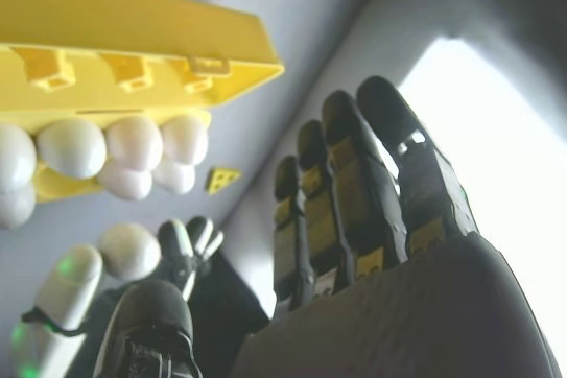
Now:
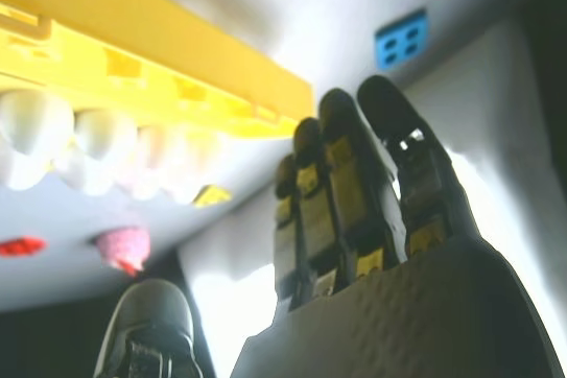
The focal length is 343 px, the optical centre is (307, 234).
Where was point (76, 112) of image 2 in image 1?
[33, 134]
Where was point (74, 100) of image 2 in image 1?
[26, 124]
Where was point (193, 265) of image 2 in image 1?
[232, 249]
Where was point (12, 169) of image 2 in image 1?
[1, 212]
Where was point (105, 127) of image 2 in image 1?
[67, 141]
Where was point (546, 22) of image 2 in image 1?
out of view
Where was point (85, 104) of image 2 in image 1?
[38, 125]
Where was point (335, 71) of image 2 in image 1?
out of view
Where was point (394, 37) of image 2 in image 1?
out of view
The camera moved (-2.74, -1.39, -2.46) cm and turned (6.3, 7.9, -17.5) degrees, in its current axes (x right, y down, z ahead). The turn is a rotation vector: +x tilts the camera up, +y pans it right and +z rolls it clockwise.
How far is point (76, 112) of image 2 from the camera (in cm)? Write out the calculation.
Same point in image 1: (33, 134)
Lens distortion: small
Without the rotation = (33, 134) rotated by (-6.3, -7.9, 17.5) degrees = (3, 73)
Shift in x = 3 − 76 = -73 px
Pixels from centre = 3 − 307 = -304 px
Depth = (focal length × move right − pixels from centre × move ahead) / shift = (343 × (-2.74) − (-304) × (-2.46)) / (-73) = (-939.82 − 747.84) / (-73) = -1687.66 / (-73) = 23.1 cm
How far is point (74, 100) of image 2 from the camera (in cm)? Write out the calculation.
Same point in image 1: (26, 124)
Lens distortion: small
Without the rotation = (26, 124) rotated by (-6.3, -7.9, 17.5) degrees = (0, 61)
Shift in x = 0 − 74 = -74 px
Pixels from centre = 0 − 307 = -307 px
Depth = (focal length × move right − pixels from centre × move ahead) / shift = (343 × (-2.74) − (-307) × (-2.46)) / (-74) = (-939.82 − 755.22) / (-74) = -1695.04 / (-74) = 22.9 cm
